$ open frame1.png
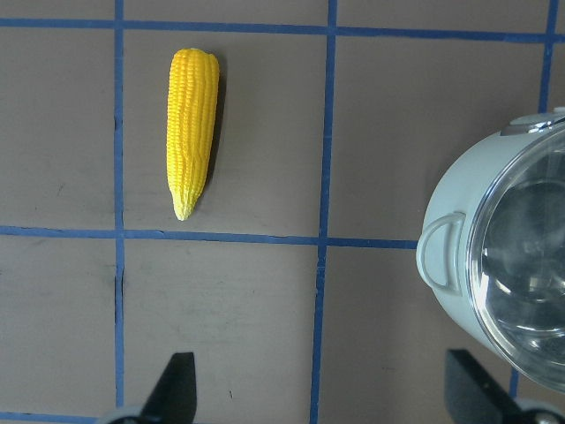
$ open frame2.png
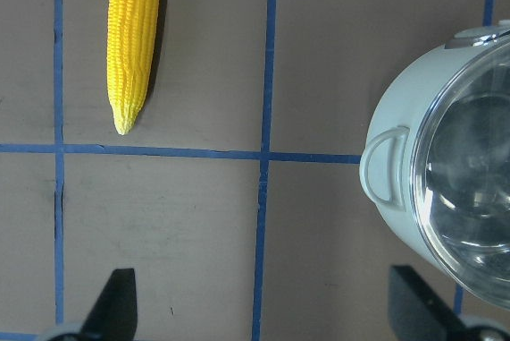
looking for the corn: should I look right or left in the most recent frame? left
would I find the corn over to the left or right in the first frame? left
